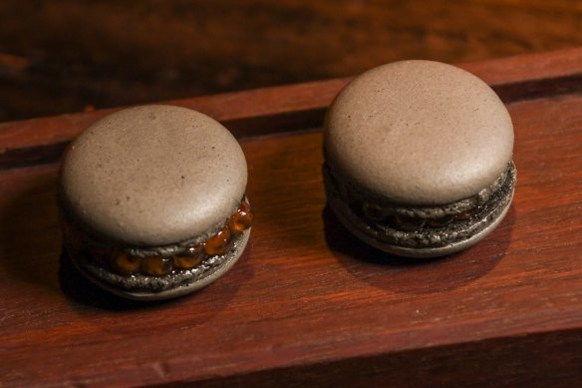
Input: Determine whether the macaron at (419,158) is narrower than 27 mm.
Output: No.
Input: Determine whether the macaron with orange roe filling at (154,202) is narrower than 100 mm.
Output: Yes.
